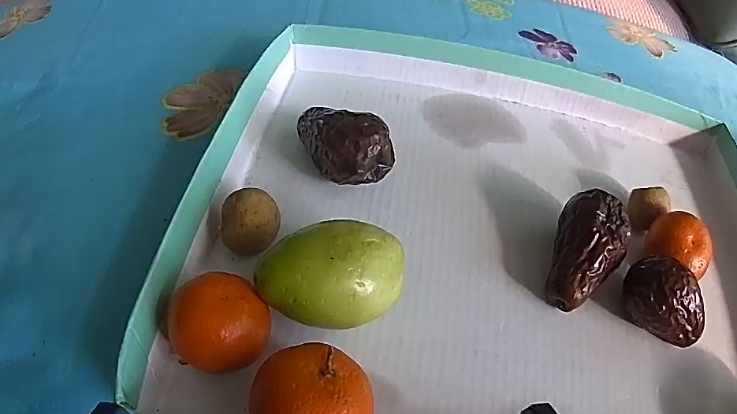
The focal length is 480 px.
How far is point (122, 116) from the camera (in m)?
0.265
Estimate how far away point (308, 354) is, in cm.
14.4
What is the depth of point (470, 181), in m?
0.224
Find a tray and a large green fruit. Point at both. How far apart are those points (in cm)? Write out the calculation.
Tray: pixel (197, 204), depth ≈ 19.0 cm
Large green fruit: pixel (331, 272), depth ≈ 15.8 cm
Gap in the image plane ≈ 6.0 cm
Depth gap = 19.0 − 15.8 = 3.2 cm
Straight-line distance = √(gap in the image plane² + depth gap²) = √(6.0² + 3.2²) = 6.8 cm
